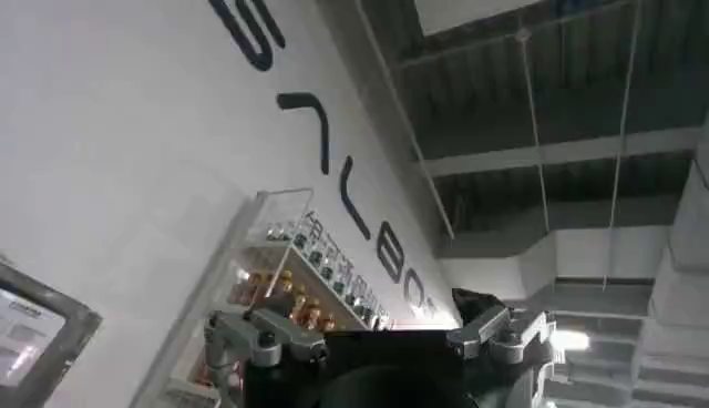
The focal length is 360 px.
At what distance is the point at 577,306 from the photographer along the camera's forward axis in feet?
6.59

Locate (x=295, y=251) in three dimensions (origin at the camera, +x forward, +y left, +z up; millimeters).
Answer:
(894, 123, -117)

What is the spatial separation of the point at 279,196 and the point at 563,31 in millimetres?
1345

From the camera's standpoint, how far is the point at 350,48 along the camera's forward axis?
1.43 metres

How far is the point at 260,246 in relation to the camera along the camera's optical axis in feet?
2.91

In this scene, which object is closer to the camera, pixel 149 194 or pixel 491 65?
pixel 149 194

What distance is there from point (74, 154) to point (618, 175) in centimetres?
207.4

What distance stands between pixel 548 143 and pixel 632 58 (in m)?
0.44

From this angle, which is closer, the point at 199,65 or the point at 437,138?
the point at 199,65

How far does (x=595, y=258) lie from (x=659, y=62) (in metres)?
0.96

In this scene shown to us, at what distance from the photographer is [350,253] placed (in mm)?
1319

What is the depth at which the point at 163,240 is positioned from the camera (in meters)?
0.75

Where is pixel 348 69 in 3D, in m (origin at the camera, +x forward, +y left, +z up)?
(1.416, -0.015, 0.530)

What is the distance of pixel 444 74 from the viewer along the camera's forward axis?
173.1 centimetres

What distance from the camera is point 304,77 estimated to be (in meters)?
1.20

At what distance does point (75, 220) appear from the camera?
621 mm

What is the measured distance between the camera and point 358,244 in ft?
4.49

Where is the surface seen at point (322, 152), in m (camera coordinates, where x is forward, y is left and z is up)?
(1.251, 0.075, 0.178)

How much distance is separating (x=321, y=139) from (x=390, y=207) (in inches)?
20.51

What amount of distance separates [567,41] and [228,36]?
1.36 metres

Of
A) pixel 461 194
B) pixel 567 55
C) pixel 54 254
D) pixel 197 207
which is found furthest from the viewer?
pixel 461 194

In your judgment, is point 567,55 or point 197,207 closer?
point 197,207

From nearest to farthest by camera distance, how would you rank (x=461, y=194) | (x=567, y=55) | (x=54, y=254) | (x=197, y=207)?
1. (x=54, y=254)
2. (x=197, y=207)
3. (x=567, y=55)
4. (x=461, y=194)
